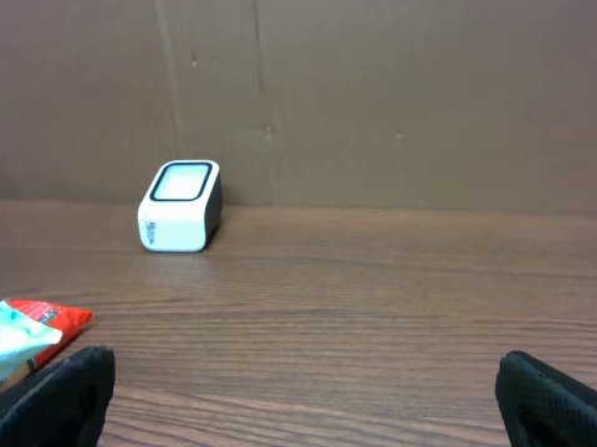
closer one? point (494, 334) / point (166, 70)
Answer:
Point (494, 334).
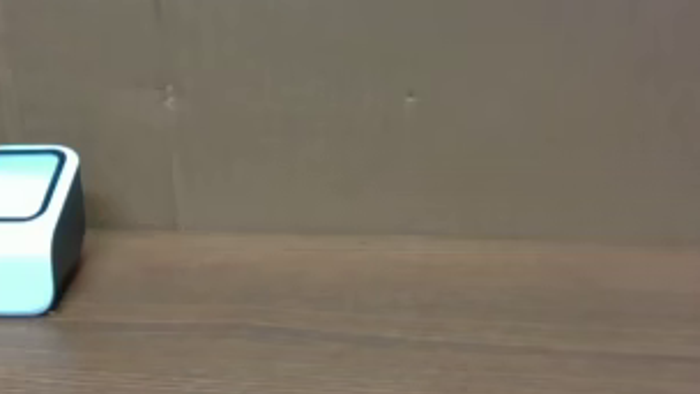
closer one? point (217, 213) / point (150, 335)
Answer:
Point (150, 335).
